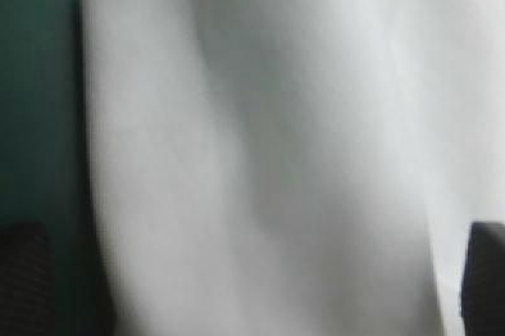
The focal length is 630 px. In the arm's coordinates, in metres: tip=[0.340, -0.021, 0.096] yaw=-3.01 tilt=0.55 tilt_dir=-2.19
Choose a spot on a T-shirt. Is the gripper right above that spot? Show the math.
T-shirt: at (363, 146)
Spot straight below the gripper: (263, 266)
Gap right in the image ≈ 0.015 m
Gap up in the image ≈ 0.023 m
Image right, in the arm's axes = (cos(yaw), sin(yaw)) = (cos(-3.01), sin(-3.01)) = (-0.991, -0.131)
Image up, in the arm's axes = (-sin(yaw), cos(yaw)) = (0.131, -0.991)
Move = gap right × image right + gap up × image up = 0.015 × (-0.991, -0.131) + 0.023 × (0.131, -0.991) = (-0.012, -0.025) m
Goal = tip + move = (0.340, -0.021) + (-0.012, -0.025) = (0.328, -0.046) m
Distance to move = √((-0.012)² + (-0.025)²) = 0.028 m
Lined up (within 0.02 m)? 0.028 ≥ 0.02, so no
